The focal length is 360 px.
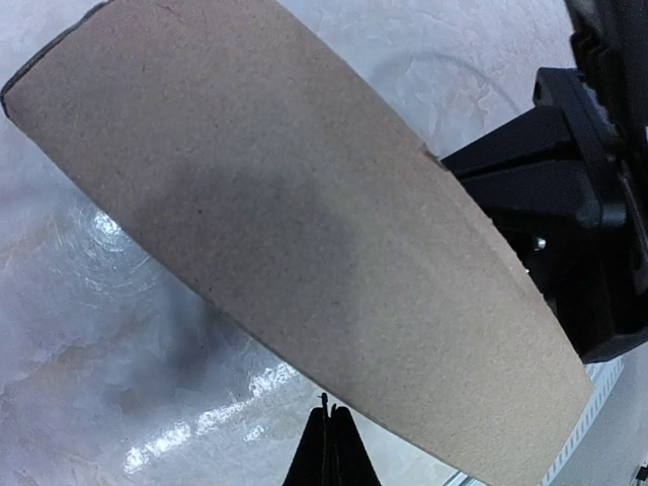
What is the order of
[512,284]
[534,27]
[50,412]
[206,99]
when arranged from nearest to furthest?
[206,99] → [512,284] → [50,412] → [534,27]

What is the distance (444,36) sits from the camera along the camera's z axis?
0.675 ft

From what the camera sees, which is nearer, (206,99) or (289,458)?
(206,99)

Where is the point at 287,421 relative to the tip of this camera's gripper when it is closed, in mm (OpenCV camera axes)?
(-19, 31, 55)

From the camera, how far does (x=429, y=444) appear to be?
2.80 inches

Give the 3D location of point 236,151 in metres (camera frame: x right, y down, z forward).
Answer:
(-0.016, -0.016, 0.061)

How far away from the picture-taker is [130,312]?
0.415 ft

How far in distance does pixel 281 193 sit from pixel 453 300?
0.043m

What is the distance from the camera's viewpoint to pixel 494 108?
0.220 metres

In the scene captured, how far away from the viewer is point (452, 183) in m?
0.075

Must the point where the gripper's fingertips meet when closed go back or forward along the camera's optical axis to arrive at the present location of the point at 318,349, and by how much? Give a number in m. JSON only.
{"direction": "back", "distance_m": 0.030}

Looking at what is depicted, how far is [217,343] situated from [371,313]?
0.310 ft

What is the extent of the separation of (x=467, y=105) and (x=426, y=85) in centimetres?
3.4

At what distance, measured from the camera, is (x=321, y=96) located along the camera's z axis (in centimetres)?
6.6

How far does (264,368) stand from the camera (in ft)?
0.484

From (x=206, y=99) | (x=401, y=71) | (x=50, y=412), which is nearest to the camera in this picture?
(x=206, y=99)

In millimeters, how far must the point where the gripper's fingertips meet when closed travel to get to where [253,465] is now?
78

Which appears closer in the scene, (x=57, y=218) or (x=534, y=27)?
(x=57, y=218)

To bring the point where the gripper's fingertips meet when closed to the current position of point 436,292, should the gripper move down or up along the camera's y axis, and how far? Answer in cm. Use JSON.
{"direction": "up", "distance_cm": 4.1}

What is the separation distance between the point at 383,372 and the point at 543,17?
0.405 meters

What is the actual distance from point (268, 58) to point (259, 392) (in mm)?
132

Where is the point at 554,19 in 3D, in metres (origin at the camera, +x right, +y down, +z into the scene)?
(0.260, -0.254, 0.291)

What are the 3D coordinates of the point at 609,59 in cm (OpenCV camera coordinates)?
(5.7, -3.7, 4.9)

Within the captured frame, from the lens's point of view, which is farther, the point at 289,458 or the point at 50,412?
the point at 289,458

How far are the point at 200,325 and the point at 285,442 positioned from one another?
0.223 feet

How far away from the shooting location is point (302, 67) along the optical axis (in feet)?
0.213

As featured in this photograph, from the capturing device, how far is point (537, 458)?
0.085m
